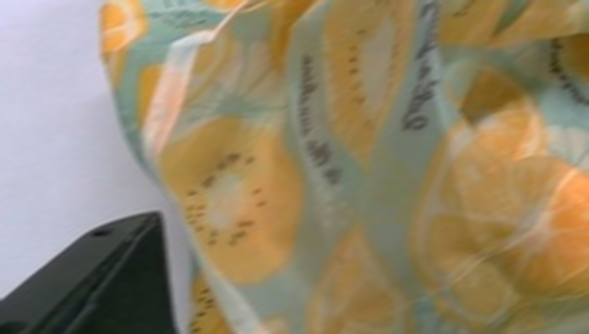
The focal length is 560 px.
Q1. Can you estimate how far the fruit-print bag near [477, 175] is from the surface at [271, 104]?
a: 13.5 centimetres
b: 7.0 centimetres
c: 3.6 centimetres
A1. b: 7.0 centimetres

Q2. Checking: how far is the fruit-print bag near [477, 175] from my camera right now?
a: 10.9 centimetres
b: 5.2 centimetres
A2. a: 10.9 centimetres

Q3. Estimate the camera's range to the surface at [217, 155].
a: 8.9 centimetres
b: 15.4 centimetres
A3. b: 15.4 centimetres

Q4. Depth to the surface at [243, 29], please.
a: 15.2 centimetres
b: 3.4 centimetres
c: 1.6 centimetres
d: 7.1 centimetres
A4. a: 15.2 centimetres

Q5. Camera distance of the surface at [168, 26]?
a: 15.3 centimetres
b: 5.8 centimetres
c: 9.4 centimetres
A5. a: 15.3 centimetres

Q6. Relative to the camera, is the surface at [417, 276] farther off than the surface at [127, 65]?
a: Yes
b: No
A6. b: No

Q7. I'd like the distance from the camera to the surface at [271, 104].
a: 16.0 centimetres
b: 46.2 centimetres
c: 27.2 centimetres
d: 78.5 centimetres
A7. a: 16.0 centimetres

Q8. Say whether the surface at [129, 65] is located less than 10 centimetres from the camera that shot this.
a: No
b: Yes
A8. a: No

